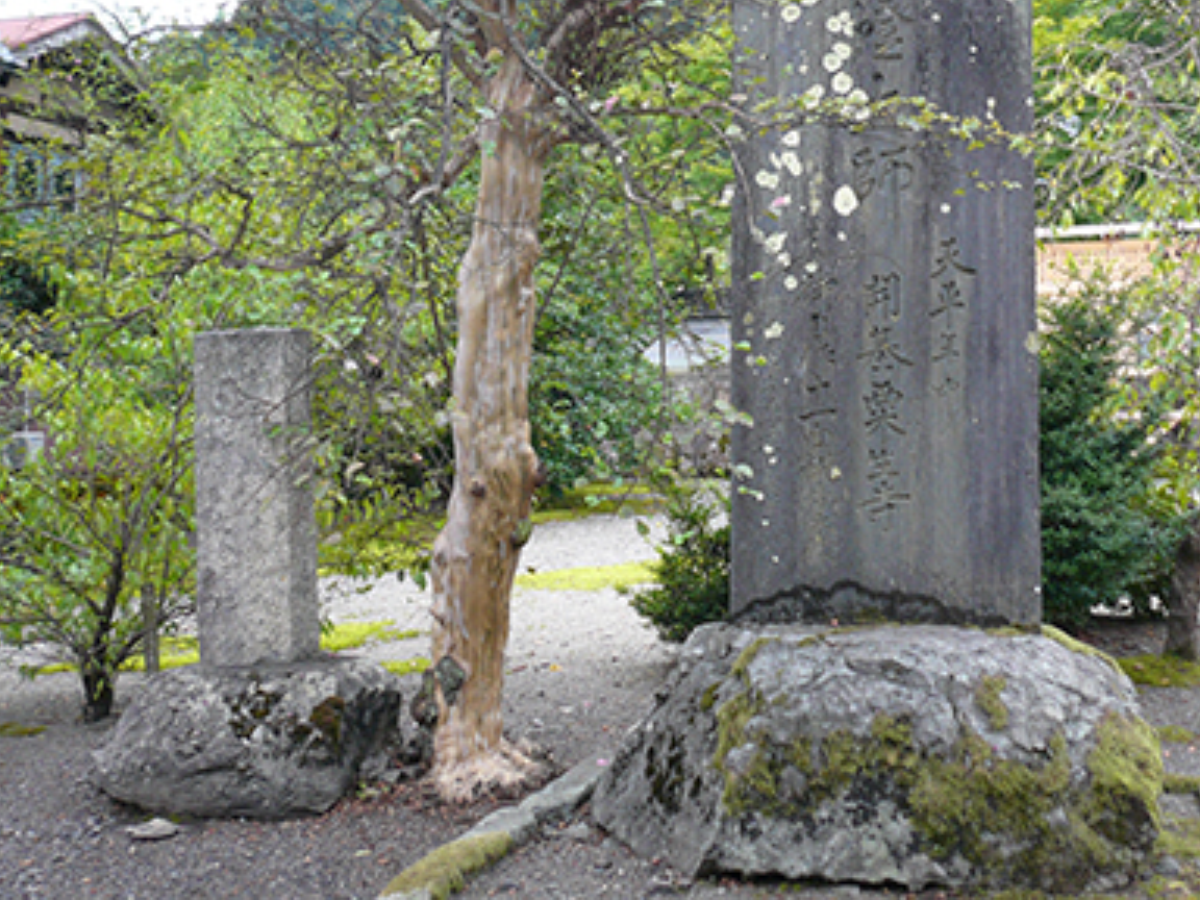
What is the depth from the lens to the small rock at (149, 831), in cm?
390.1
